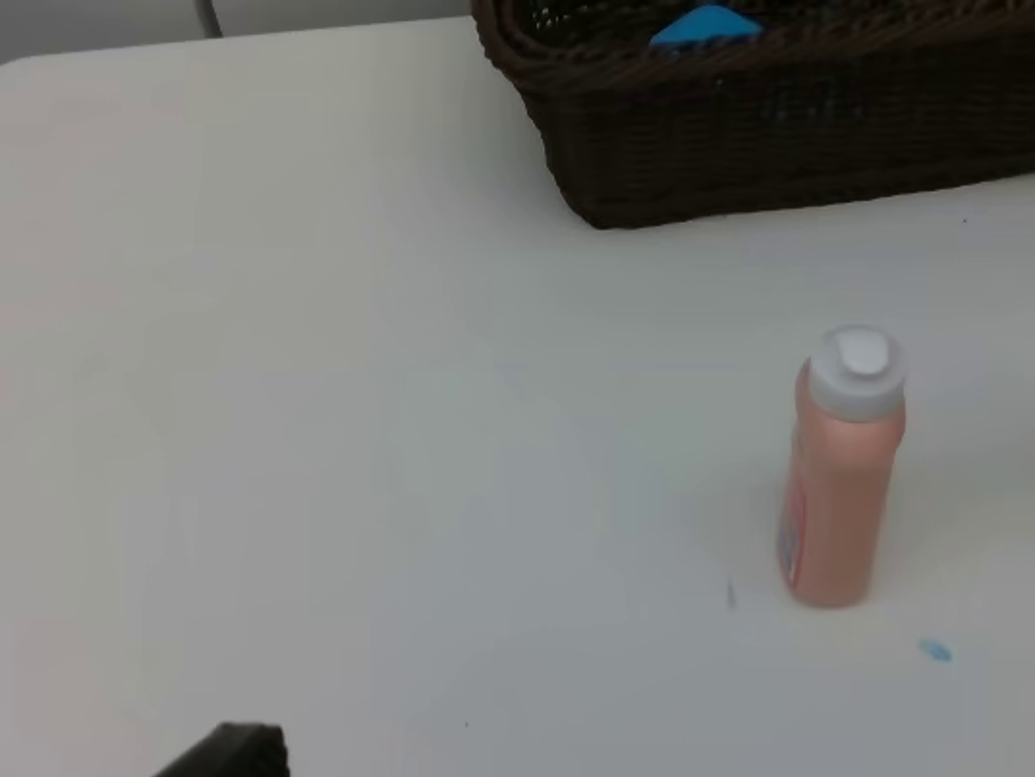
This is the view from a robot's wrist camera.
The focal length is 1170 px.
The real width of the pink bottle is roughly 0.033 m.
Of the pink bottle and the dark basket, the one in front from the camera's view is the pink bottle.
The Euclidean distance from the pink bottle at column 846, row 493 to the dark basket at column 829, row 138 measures 0.230 m.
